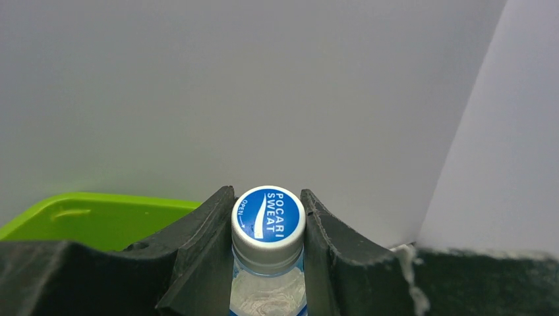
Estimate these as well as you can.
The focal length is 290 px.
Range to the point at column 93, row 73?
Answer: Roughly 37.3 centimetres.
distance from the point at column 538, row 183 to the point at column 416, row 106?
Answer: Roughly 30.8 centimetres.
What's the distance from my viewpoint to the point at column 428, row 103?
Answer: Roughly 66.2 centimetres.
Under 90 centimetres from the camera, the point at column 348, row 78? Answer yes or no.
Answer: Yes.
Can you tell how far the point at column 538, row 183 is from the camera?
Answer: Roughly 61.5 centimetres.
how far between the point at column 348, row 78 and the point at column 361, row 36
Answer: Roughly 7.6 centimetres.
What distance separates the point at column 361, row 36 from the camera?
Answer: Roughly 50.8 centimetres.
